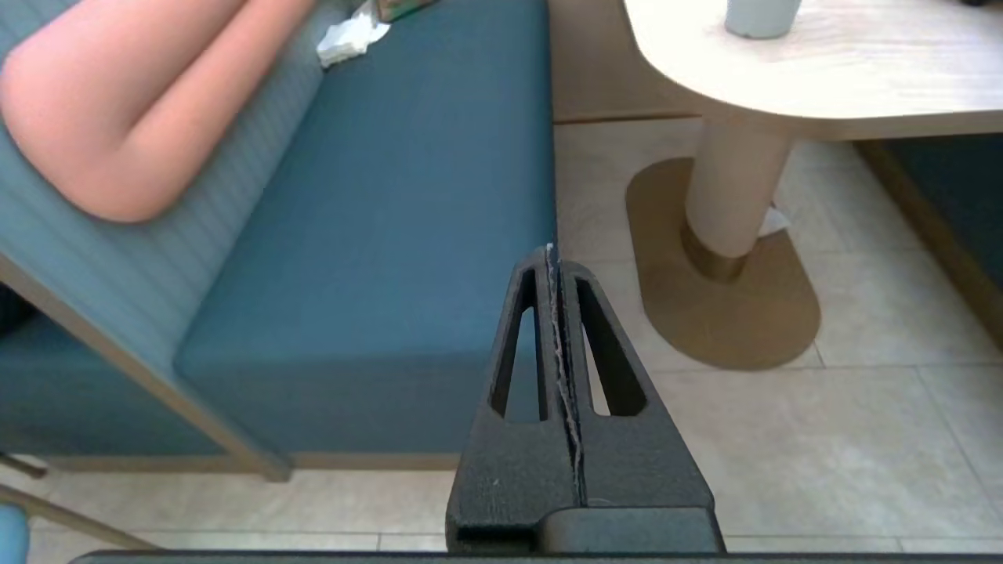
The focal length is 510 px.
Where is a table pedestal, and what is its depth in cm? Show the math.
Position in the image: (729, 298)
Edges: (703, 137), (742, 369)
Span in the image = √((742 − 703)² + (369 − 137)²) = 235 px
Real span ≈ 47.6 cm
Depth = focal length × real span / span in the image = 510 × 47.6 / 235 = 103.3 cm
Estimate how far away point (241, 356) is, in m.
0.650
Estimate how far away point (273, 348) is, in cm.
64.6
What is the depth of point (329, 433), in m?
0.801
